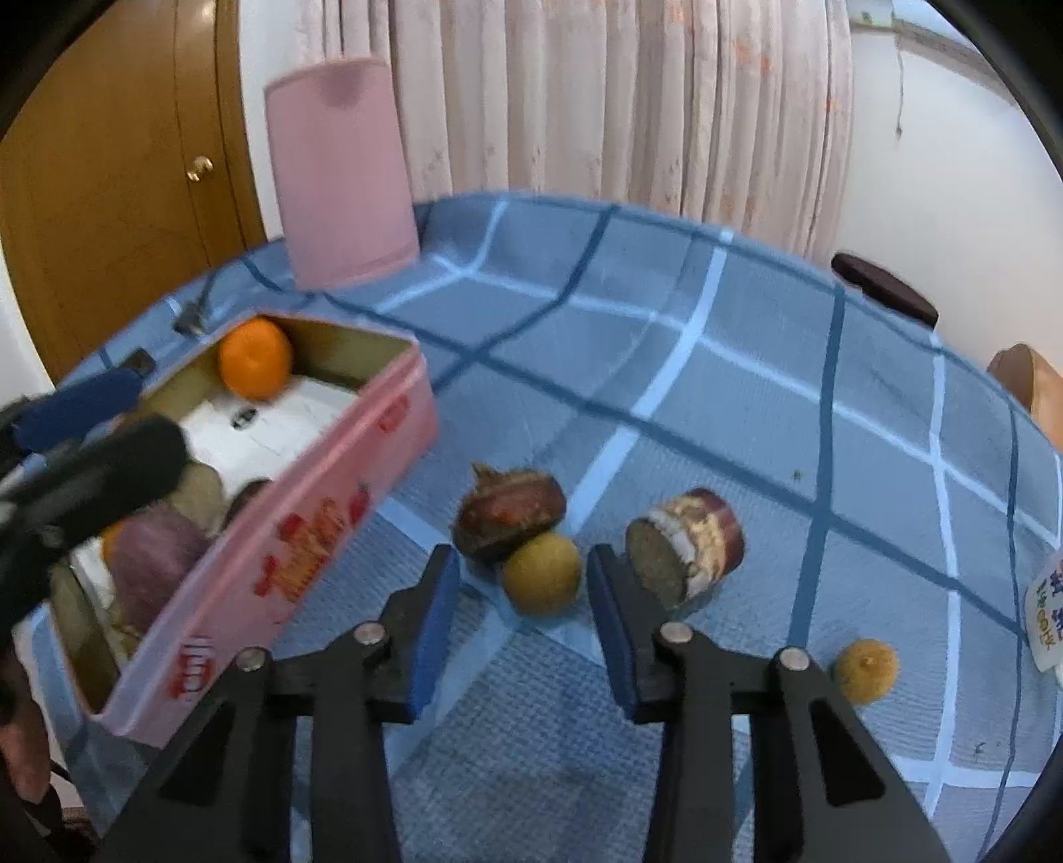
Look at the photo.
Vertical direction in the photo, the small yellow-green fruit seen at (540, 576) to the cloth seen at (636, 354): up.
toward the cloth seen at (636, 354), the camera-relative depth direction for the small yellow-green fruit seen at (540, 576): farther
